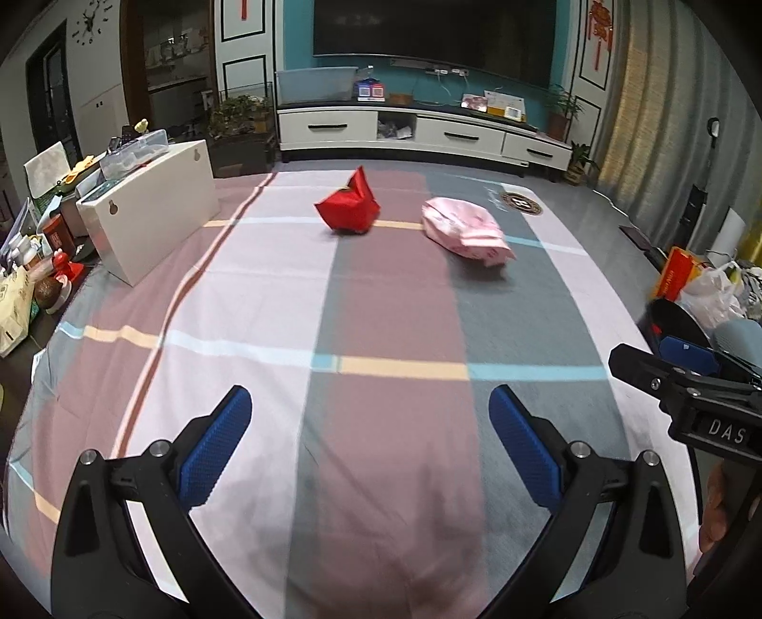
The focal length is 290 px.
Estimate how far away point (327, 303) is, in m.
0.27
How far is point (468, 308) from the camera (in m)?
0.27
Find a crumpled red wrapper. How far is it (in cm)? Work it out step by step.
Pixel: (349, 206)
Edge pixels: (339, 189), (371, 227)
Span in pixels = sqrt((371 - 339)**2 + (227 - 189)**2) = 50 px
True span ~ 5.9 cm
Depth = focal length * true span / span in pixels = 290 * 5.9 / 50 = 34.2 cm
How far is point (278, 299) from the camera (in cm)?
26.6
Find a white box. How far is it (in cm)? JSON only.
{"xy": [153, 210], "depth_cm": 26.8}
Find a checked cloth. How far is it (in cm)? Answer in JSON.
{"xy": [381, 310], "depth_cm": 26.1}
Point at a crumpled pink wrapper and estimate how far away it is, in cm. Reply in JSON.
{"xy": [466, 232], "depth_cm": 26.0}
